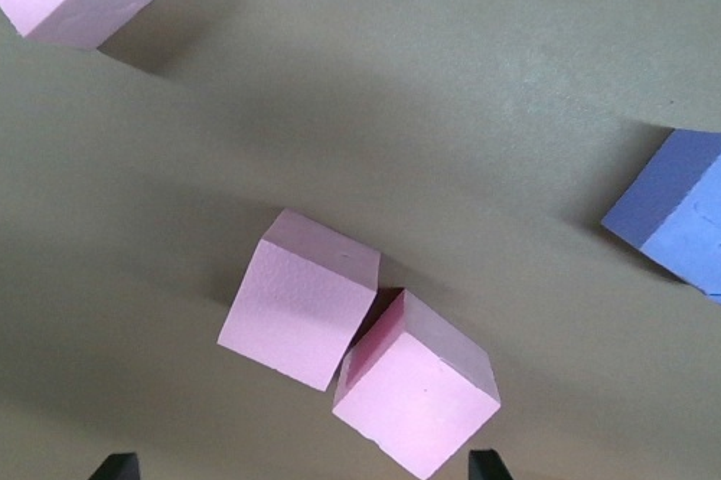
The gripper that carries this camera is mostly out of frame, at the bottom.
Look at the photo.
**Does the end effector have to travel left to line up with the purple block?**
No

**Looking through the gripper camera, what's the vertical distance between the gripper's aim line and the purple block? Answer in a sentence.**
Nudge it 0.065 meters up.

